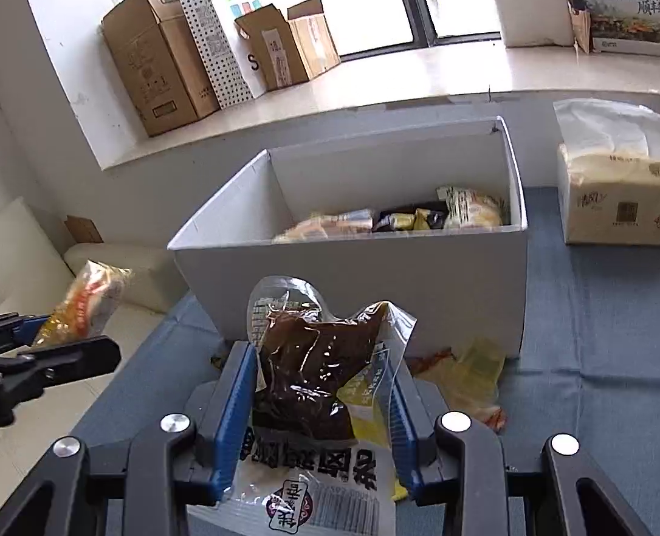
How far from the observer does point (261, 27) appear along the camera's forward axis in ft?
2.402

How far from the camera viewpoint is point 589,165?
289 millimetres

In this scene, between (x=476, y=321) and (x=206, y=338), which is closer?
(x=476, y=321)

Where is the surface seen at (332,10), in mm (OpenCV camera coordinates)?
(15, -729, 880)

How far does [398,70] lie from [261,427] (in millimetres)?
683

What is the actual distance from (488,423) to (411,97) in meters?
0.395

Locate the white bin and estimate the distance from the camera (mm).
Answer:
(355,285), 258 mm

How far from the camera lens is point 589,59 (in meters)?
0.439

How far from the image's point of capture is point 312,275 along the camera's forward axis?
26.6cm

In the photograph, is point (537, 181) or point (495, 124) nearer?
point (495, 124)

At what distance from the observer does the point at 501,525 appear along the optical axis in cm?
4.8

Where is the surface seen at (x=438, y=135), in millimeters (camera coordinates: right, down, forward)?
(115, -138, 363)

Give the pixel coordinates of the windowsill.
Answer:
[379,91]

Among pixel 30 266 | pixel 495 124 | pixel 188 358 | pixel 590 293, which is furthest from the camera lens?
pixel 30 266

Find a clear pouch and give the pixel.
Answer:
(319, 419)

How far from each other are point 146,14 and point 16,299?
972 mm

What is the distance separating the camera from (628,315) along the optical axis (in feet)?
0.792

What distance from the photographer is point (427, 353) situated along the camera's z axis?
0.926ft

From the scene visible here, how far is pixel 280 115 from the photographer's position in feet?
1.840

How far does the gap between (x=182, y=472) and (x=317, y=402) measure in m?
0.049
